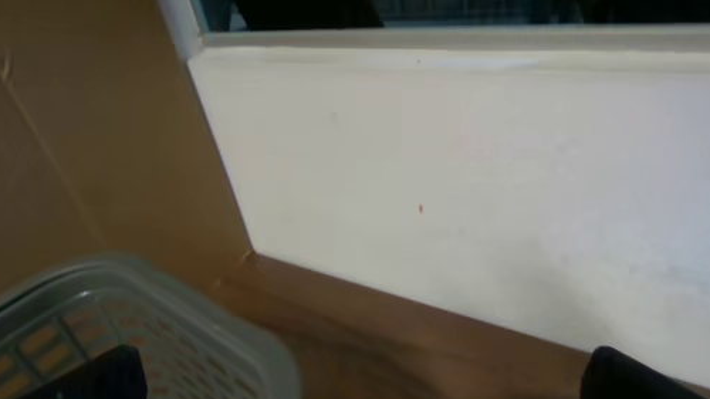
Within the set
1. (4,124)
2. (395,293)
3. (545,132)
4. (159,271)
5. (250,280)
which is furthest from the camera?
(250,280)

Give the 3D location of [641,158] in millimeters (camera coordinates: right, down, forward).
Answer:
(261, -38, 416)

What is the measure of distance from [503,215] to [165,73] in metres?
0.48

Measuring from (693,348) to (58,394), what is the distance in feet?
1.98

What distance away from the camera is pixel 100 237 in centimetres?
59.9

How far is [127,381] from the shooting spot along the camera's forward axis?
9.0cm

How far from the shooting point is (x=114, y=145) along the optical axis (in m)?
0.59

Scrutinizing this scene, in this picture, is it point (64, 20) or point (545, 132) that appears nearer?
point (545, 132)

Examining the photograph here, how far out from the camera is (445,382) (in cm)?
56.1

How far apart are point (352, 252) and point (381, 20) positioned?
0.33m

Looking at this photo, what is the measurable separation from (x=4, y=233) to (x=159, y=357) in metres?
0.24

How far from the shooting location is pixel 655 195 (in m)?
0.43

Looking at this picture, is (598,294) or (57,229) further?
(57,229)

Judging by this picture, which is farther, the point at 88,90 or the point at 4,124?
the point at 88,90

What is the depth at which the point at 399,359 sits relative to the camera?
1.968 feet

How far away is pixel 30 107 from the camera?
0.51m

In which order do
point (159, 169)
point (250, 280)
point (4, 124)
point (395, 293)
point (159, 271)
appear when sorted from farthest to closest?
point (250, 280) → point (395, 293) → point (159, 169) → point (4, 124) → point (159, 271)

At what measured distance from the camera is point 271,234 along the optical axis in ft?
2.59

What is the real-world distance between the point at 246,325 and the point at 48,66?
41.1 centimetres

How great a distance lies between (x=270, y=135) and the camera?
0.66m

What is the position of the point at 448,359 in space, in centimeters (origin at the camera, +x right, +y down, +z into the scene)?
(12.0, 20.7, 58.8)

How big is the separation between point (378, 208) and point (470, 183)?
0.14 m

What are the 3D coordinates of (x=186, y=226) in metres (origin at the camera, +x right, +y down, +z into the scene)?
(-0.259, 0.042, 0.711)
